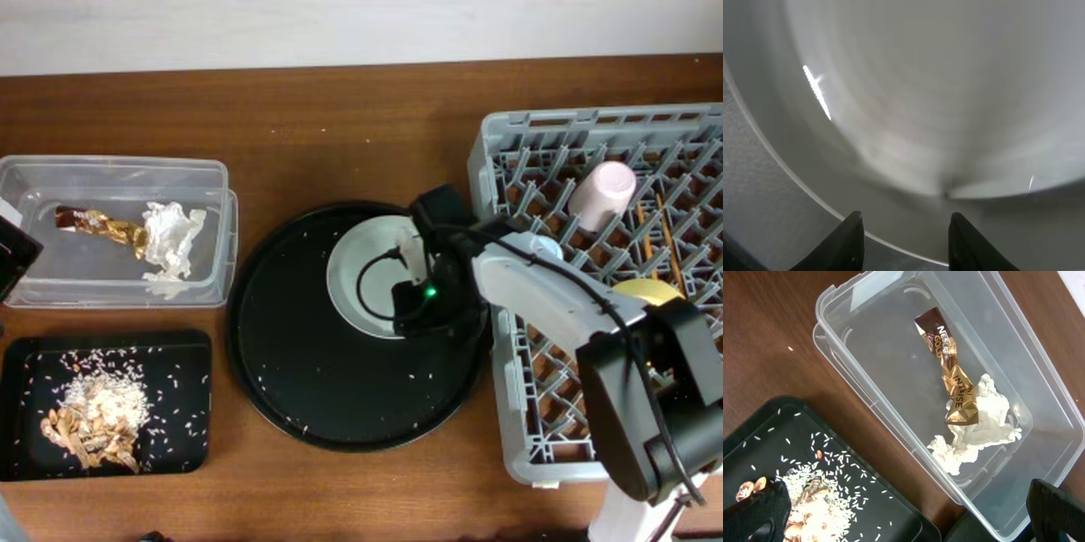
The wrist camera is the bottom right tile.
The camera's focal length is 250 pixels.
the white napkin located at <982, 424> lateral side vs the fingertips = Right
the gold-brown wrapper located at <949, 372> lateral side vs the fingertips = Right
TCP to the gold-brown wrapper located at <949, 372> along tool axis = 23.9 centimetres
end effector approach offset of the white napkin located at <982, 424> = 22.5 centimetres
